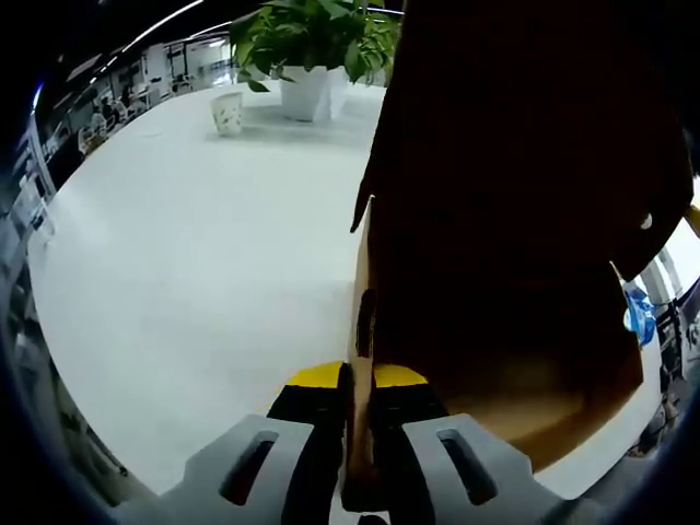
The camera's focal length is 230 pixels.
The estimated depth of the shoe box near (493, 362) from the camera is 15.1 cm.
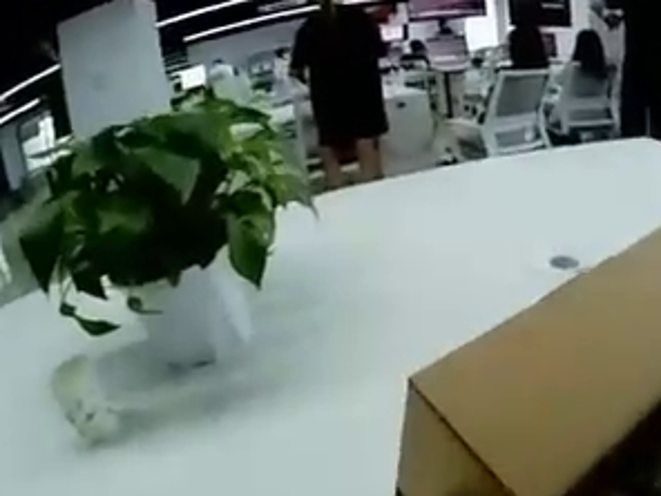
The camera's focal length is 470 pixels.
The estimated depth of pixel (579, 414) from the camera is 8.3 cm.
